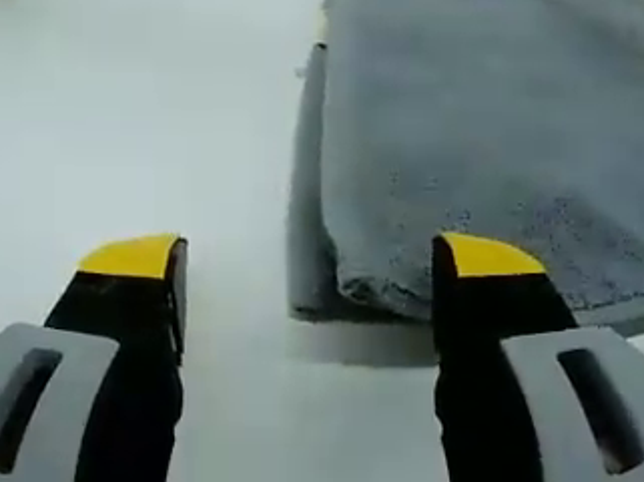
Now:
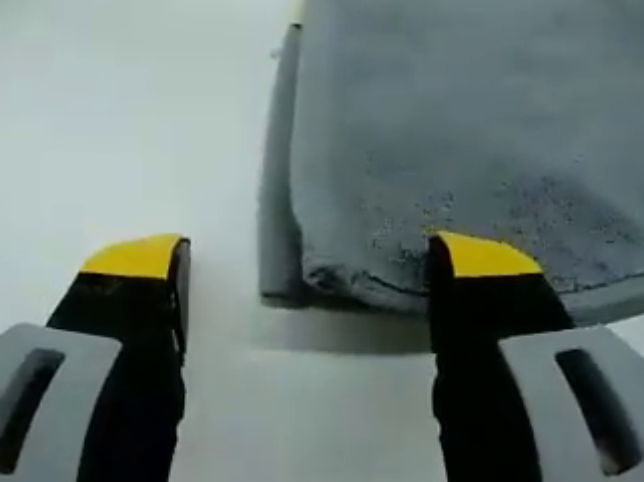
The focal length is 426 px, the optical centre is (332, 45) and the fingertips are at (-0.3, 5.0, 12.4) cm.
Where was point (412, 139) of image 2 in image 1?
[432, 159]
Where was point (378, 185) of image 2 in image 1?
[402, 206]
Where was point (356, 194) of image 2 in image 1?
[381, 212]
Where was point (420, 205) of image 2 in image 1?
[440, 224]
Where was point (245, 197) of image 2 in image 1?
[272, 211]
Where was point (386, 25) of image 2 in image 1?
[406, 45]
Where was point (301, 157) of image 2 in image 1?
[331, 175]
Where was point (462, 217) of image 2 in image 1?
[475, 231]
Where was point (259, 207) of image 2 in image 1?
[288, 221]
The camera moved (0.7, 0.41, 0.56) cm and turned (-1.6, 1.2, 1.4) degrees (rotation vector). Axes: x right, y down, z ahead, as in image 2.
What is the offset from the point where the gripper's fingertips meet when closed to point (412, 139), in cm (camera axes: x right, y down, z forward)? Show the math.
In image 1: (432, 159)
Lens distortion: too large to triangulate
Estimated depth ≈ 16.9 cm
Right of the camera ≈ 3.3 cm
Down from the camera ≈ 3.9 cm
Offset = (right, down, depth) - fingertips = (3.3, 3.9, 16.9) - (-0.3, 5.0, 12.4) = (3.6, -1.1, 4.5) cm
Between the fingers? no
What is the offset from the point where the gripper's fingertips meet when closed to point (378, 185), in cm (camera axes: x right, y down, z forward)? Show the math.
In image 1: (402, 206)
Lens distortion: too large to triangulate
Estimated depth ≈ 14.5 cm
Right of the camera ≈ 1.6 cm
Down from the camera ≈ 5.0 cm
Offset = (right, down, depth) - fingertips = (1.6, 5.0, 14.5) - (-0.3, 5.0, 12.4) = (1.9, 0.0, 2.1) cm
Between the fingers? no
